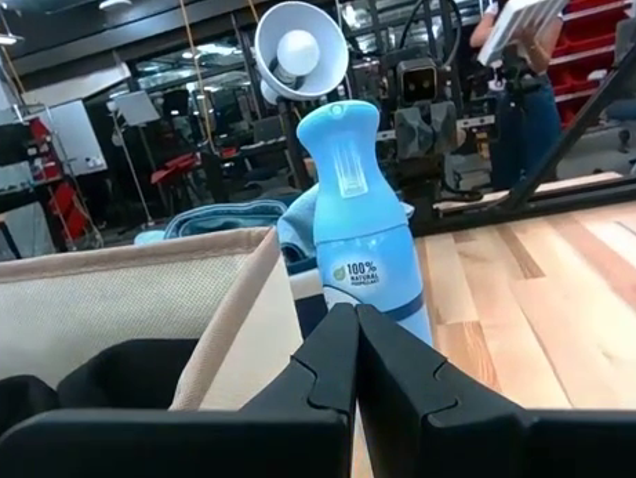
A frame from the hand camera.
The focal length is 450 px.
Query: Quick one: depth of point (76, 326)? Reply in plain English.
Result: Point (76, 326) is at a depth of 218 mm.
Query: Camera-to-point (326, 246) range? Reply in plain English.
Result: In camera coordinates, point (326, 246) has a depth of 256 mm.
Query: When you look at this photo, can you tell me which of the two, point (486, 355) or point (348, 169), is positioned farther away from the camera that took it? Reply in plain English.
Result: Of point (486, 355) and point (348, 169), the one farther from the camera is point (486, 355).
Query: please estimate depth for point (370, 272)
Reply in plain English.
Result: The distance between the camera and point (370, 272) comes out to 247 mm.
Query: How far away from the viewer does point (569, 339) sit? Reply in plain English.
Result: The depth at point (569, 339) is 391 mm.
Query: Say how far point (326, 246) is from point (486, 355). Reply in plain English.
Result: Measured in 3D, the distance from point (326, 246) to point (486, 355) is 224 mm.
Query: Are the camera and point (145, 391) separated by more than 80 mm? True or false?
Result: True
